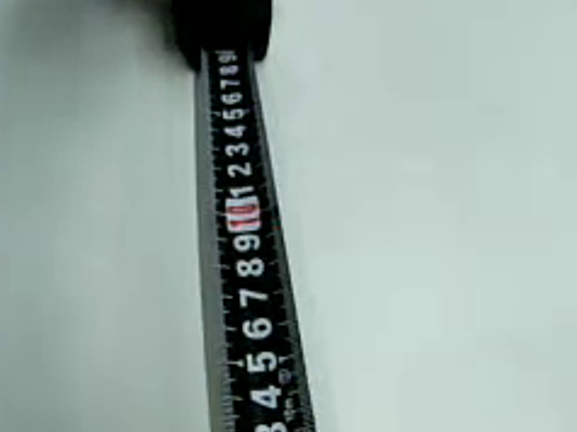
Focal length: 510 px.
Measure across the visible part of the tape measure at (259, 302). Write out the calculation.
True span ≈ 2.6 cm
Edge pixels: (206, 311), (292, 298)
Apparent span = √((292 - 206)² + (311 - 298)²) = 87 px
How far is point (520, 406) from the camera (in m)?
0.140
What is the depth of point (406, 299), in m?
0.160
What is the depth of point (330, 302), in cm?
15.9
